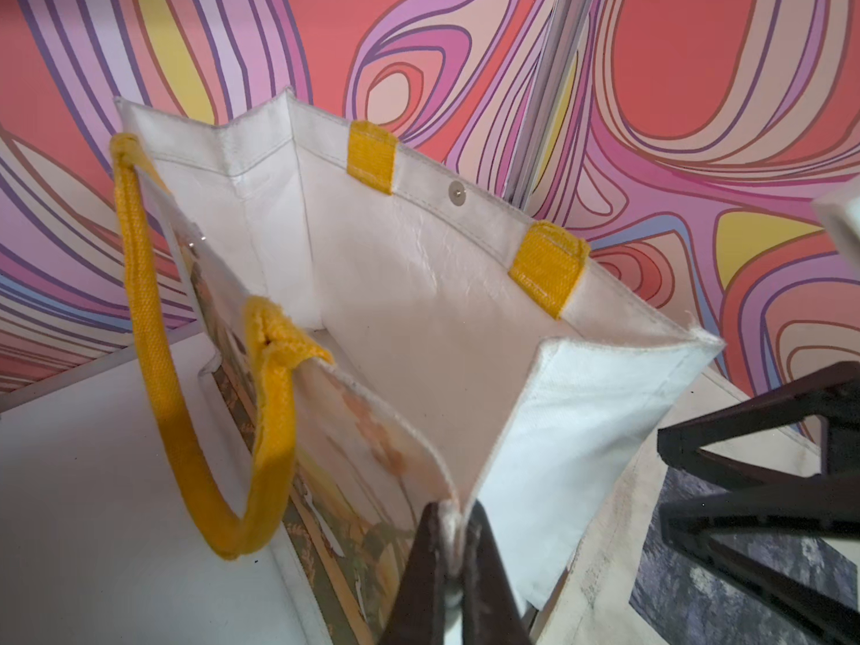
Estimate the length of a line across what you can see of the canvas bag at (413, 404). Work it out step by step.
True span ≈ 24.9 cm
Endpoints: (124, 243), (598, 507)
Span in pixels = √((598 − 124)² + (507 − 243)²) = 543 px
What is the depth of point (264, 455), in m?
0.121
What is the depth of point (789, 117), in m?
0.402
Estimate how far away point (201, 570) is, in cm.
28.7
